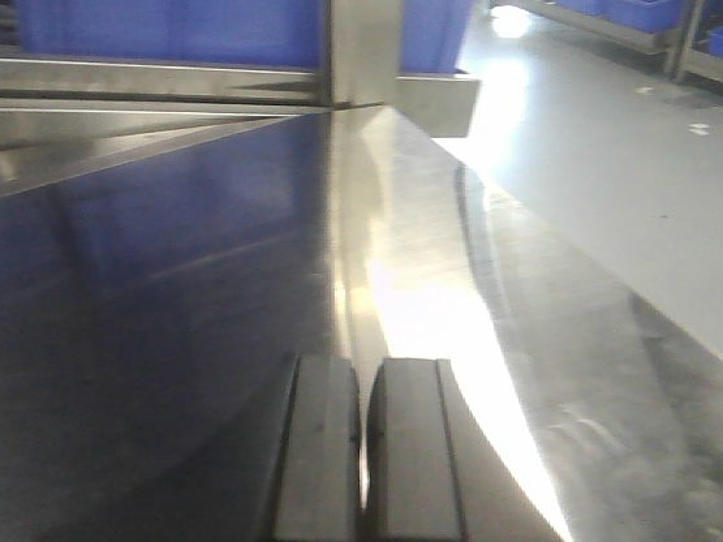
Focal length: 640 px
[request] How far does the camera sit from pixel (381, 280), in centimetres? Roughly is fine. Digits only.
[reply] 37
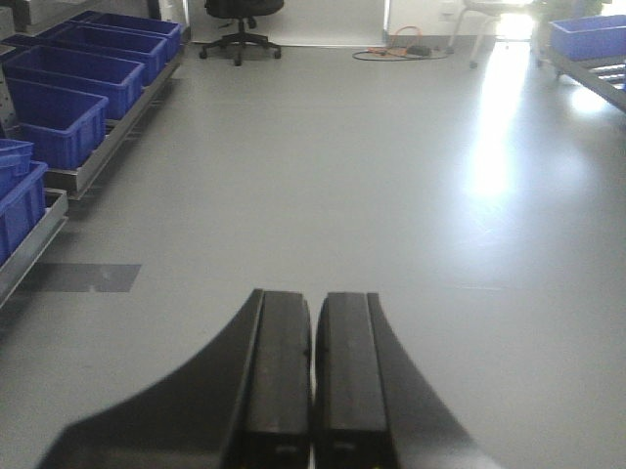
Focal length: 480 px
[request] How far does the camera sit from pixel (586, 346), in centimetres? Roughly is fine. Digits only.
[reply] 128
